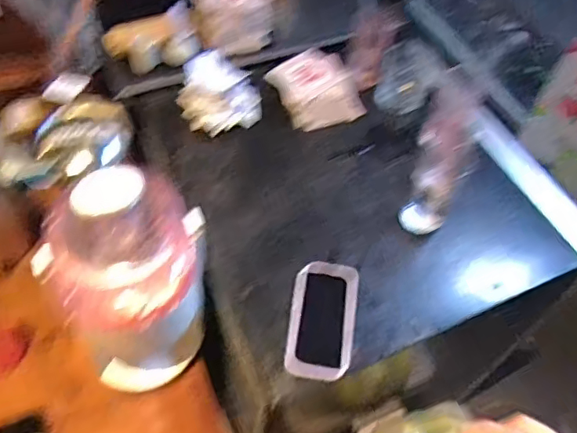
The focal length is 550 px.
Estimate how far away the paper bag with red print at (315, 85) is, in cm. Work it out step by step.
Edges: (303, 51), (346, 122)
True size: about 14.4 cm
Size in the image = sqrt((346 - 303)^2 + (122 - 51)^2) = 83 px
Distance from the camera = focal length * true size / size in the image = 550 * 14.4 / 83 = 95.4 cm
